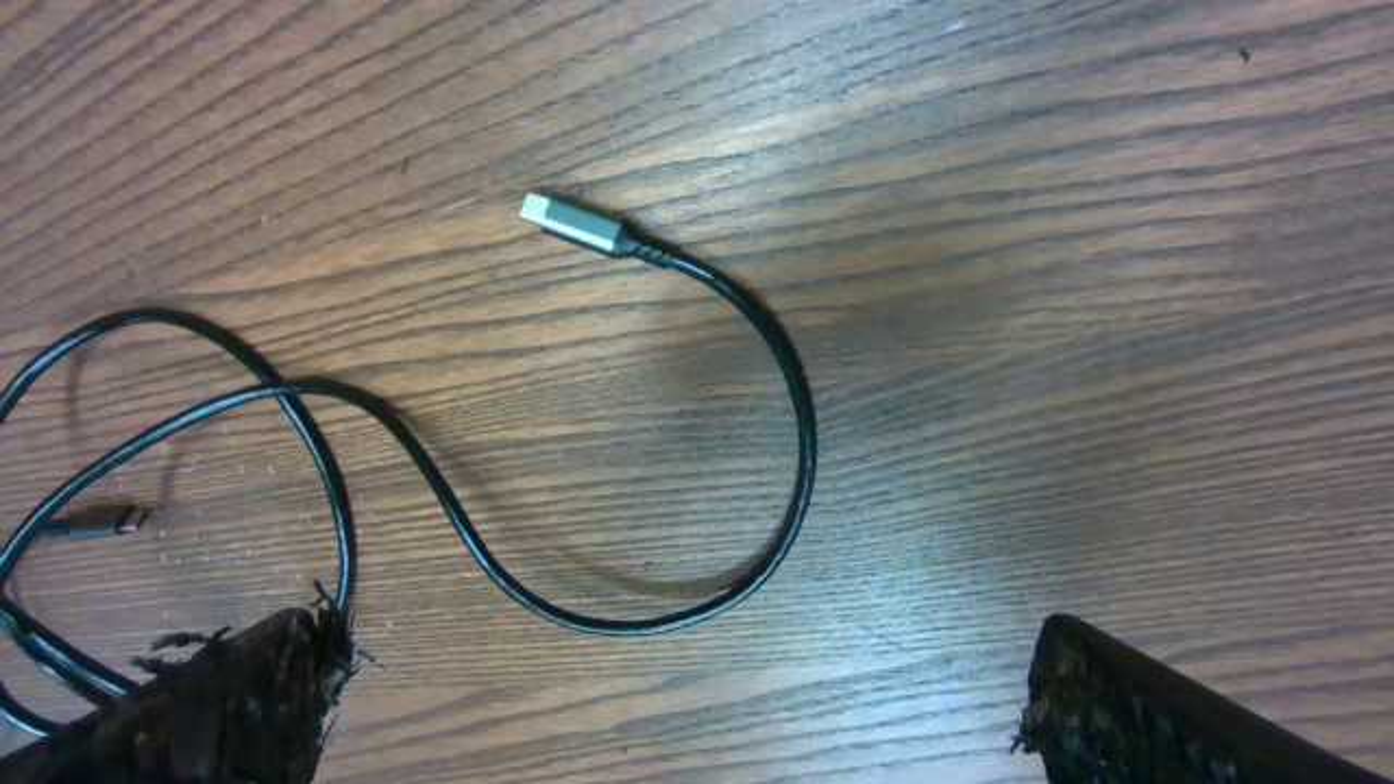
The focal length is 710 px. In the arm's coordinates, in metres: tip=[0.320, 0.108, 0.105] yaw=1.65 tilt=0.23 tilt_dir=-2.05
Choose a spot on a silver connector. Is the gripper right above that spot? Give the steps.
Silver connector: at (578, 225)
Going straight down, the gripper lands at: (769, 391)
Offset right in the image ≈ -0.053 m
Offset up in the image ≈ 0.045 m
Image right, in the arm's axes = (cos(yaw), sin(yaw)) = (cos(1.65), sin(1.65)) = (-0.079, 0.997)
Image up, in the arm's axes = (-sin(yaw), cos(yaw)) = (-0.997, -0.079)
Move = offset right × image right + offset up × image up = -0.053 × (-0.079, 0.997) + 0.045 × (-0.997, -0.079) = (-0.041, -0.056) m
Target = tip + move = (0.320, 0.108) + (-0.041, -0.056) = (0.279, 0.052) m
Distance to move = √((-0.041)² + (-0.056)²) = 0.069 m
Lined up (within 0.02 m)? 0.069 ≥ 0.02, so no
